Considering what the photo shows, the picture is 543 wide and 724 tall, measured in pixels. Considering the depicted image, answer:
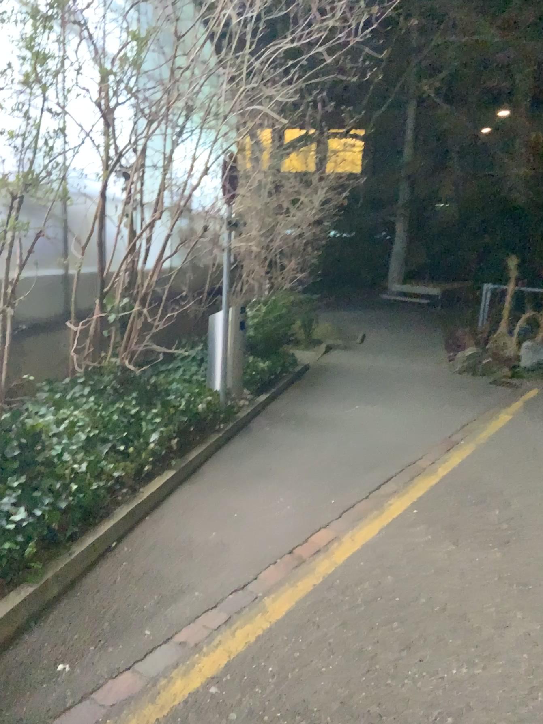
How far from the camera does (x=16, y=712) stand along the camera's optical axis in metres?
2.19

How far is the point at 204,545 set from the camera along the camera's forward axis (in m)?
3.50

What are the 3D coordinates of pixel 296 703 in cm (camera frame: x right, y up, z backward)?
(9, -121, -231)

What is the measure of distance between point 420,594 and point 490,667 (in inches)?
22.3

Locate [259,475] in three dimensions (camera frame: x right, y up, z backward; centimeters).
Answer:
(-8, -81, -459)

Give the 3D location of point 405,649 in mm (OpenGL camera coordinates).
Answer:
(551, -1181, -2677)

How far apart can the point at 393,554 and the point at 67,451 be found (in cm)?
188

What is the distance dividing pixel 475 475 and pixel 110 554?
109 inches

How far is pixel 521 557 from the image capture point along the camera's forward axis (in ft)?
11.7

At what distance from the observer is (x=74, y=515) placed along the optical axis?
10.9 ft

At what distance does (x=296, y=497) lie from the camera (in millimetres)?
4266

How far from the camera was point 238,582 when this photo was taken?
10.3ft

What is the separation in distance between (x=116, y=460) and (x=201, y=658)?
167 centimetres

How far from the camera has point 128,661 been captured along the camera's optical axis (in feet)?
8.18

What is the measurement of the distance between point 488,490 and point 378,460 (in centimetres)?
84

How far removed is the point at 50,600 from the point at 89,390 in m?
1.99

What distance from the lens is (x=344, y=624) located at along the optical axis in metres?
2.83

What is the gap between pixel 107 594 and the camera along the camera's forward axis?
9.64 feet
